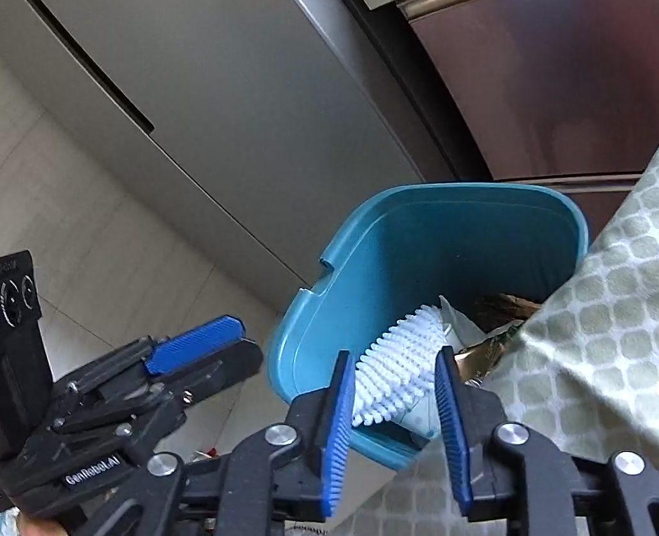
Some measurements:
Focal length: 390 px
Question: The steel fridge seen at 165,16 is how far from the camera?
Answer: About 43 cm

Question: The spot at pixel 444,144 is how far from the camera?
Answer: About 55 cm

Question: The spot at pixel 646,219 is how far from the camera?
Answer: About 11 cm

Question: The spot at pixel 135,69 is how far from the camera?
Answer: About 56 cm

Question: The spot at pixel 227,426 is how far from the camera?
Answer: About 140 cm

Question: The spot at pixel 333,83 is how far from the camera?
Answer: About 44 cm

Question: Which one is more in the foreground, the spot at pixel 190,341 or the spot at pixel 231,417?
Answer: The spot at pixel 190,341

